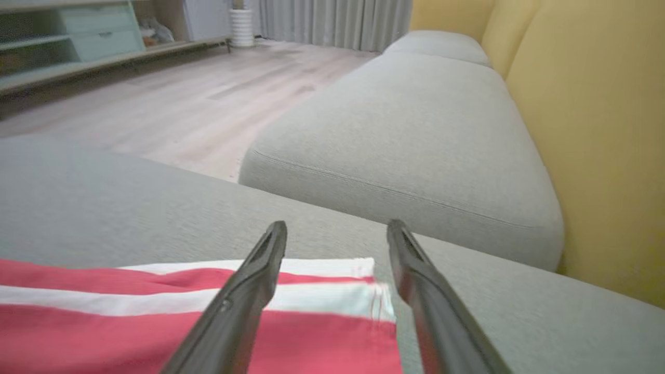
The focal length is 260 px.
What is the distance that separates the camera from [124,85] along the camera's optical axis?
171.7 centimetres

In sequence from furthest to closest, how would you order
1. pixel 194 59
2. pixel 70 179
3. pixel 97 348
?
pixel 194 59, pixel 70 179, pixel 97 348

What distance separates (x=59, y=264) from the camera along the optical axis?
0.197 m

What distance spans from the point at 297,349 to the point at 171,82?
2.225m

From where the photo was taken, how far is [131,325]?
14.3cm

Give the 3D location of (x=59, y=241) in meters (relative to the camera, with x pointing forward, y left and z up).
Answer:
(0.216, 0.243, -0.030)

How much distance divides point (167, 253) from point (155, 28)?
2670mm

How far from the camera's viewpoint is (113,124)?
1269mm

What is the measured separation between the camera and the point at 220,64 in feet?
7.310

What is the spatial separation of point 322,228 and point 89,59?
2206mm

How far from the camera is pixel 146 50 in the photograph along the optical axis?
1.816 meters

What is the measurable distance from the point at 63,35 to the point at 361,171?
2140mm

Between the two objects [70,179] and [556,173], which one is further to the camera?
[556,173]

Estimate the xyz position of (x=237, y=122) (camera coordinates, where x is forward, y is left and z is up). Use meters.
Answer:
(1.337, 0.499, 0.449)

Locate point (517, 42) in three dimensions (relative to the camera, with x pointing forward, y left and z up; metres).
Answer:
(1.085, -0.810, 0.728)

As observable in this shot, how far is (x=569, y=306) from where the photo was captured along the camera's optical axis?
21.2 cm

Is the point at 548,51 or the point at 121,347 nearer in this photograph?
the point at 121,347

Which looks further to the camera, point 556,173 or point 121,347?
point 556,173

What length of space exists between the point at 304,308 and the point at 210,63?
2689mm

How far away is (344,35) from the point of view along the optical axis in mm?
3073

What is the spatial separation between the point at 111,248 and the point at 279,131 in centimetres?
33.9

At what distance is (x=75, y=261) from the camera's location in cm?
20.2

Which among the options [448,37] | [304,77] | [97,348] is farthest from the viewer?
[304,77]
